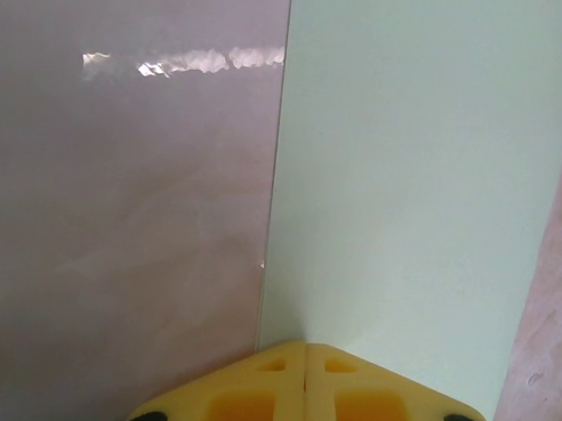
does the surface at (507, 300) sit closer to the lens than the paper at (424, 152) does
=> no
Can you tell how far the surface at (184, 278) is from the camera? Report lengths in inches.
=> Around 2.9 inches.
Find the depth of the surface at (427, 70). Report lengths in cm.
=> I'd say 8.9 centimeters.
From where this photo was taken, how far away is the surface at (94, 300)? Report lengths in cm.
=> 6.7 centimeters, roughly.
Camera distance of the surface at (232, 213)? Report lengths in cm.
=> Approximately 7.5 centimeters.
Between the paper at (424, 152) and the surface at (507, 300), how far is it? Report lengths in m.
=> About 0.074 meters apart.
